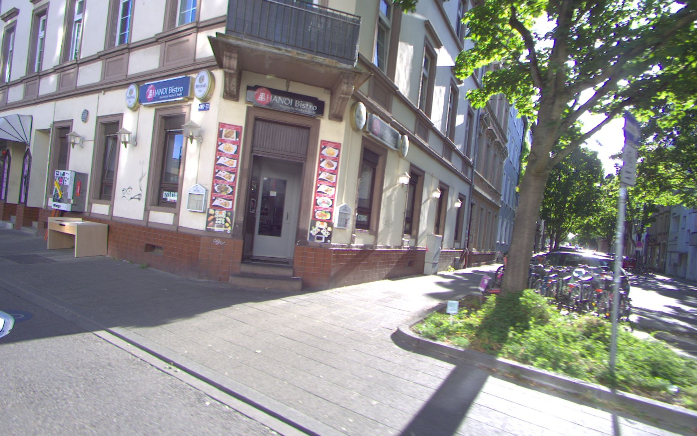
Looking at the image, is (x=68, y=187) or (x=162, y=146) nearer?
(x=162, y=146)

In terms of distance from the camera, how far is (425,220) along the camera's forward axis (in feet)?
42.0

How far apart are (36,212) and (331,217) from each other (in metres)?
10.9

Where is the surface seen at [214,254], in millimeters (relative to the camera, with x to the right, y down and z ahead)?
(-2664, 507, 7045)

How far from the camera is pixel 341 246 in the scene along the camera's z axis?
26.4 feet

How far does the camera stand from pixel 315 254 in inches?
297

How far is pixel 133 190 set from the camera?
8.54 m

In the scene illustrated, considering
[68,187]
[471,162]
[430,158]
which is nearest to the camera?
[68,187]

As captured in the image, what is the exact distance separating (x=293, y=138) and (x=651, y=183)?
21.6 metres

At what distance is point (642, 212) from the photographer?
40712 millimetres

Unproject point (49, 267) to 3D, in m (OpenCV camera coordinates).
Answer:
(-6.09, 0.77, 7.25)

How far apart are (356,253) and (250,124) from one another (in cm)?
360

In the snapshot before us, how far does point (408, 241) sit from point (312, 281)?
485 centimetres

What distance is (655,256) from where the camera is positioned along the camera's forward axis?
4785 centimetres

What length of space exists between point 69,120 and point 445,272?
545 inches

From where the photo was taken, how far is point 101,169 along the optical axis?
31.7ft

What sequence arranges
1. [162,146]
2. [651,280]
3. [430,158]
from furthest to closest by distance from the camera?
[651,280]
[430,158]
[162,146]

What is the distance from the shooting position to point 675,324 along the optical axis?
9590 mm

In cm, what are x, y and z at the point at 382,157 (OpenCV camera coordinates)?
(85, -179, 952)

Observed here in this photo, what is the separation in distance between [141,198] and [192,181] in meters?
1.90

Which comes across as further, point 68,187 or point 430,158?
point 430,158

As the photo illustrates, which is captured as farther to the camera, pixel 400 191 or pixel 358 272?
pixel 400 191

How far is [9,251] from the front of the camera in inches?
335
